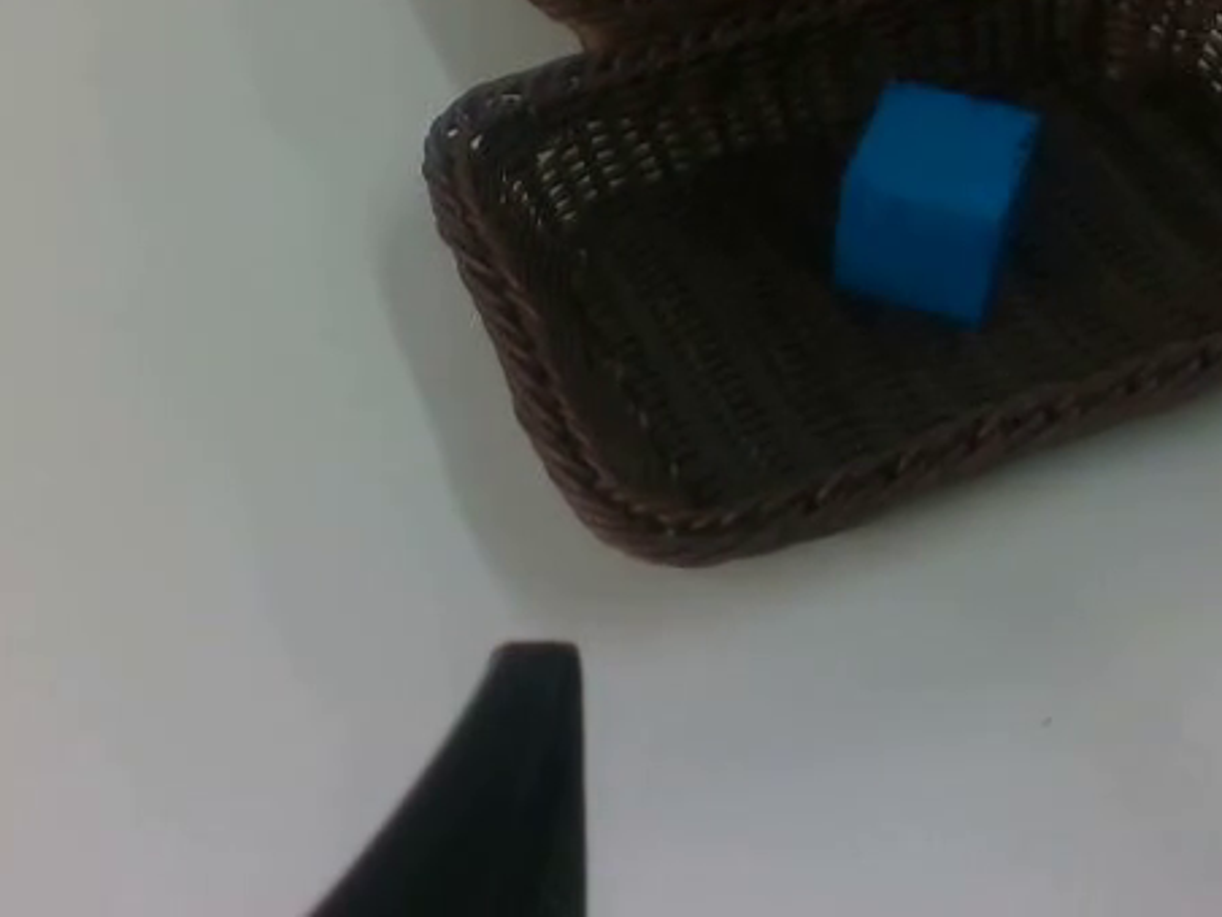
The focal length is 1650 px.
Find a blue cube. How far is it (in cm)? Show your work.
Pixel: (939, 160)
Edges: (899, 303), (958, 95)
Size in pixels = √((958 - 899)² + (303 - 95)²) = 216 px
Real size ≈ 6.8 cm
Depth = focal length × real size / size in pixels = 1650 × 6.8 / 216 = 51.9 cm
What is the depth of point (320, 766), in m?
0.460
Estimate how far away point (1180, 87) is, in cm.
58.5
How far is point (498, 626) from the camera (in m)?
0.484
